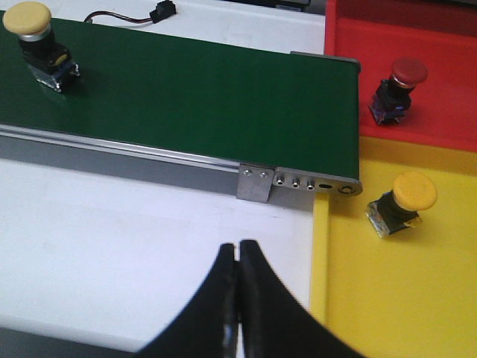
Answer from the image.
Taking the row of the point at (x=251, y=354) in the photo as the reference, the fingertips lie above it.
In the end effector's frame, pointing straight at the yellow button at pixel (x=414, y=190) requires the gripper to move down.
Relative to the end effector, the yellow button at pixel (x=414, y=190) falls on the right.
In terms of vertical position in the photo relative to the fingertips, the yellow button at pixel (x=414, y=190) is further up.
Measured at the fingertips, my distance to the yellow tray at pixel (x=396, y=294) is 29.0 centimetres.
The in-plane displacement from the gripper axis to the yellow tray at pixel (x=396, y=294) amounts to 14.8 centimetres right and 16.2 centimetres down.
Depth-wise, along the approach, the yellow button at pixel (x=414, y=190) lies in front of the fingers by 20.2 centimetres.
